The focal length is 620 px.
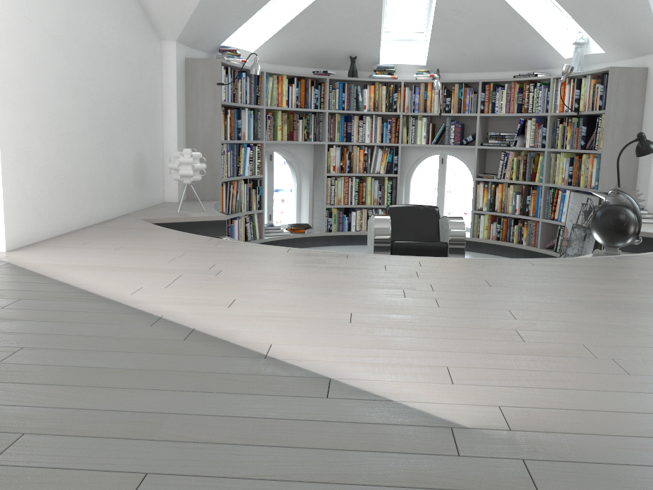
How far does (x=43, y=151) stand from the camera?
3.71 m

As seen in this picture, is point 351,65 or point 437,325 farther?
point 351,65

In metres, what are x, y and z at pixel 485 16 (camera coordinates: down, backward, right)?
(-2.47, -6.68, 1.72)

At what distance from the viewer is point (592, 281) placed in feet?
9.82

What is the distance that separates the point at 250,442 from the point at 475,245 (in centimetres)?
652

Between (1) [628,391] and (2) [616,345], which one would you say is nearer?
(1) [628,391]

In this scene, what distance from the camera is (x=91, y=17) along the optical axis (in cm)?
425

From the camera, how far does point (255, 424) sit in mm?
1438

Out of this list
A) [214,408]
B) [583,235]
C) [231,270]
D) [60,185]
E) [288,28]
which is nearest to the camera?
[214,408]

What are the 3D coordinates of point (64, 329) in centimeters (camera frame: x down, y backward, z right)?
(28, -210, -87)

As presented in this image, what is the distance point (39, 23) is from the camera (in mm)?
3594

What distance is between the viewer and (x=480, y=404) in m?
1.57

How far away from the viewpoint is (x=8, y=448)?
1.31 metres

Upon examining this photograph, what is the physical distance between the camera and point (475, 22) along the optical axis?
22.4 feet

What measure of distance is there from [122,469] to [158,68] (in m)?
4.95

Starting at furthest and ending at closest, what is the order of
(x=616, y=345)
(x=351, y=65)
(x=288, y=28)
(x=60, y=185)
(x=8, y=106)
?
(x=351, y=65), (x=288, y=28), (x=60, y=185), (x=8, y=106), (x=616, y=345)

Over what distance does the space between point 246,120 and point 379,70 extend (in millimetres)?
1907

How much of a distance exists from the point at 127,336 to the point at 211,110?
14.2ft

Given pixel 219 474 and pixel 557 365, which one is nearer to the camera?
pixel 219 474

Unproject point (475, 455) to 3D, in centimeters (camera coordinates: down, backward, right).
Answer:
(44, -132, 31)

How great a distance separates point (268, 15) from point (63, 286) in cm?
491

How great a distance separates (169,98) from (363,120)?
2.72 metres

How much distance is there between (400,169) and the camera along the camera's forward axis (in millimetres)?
7729
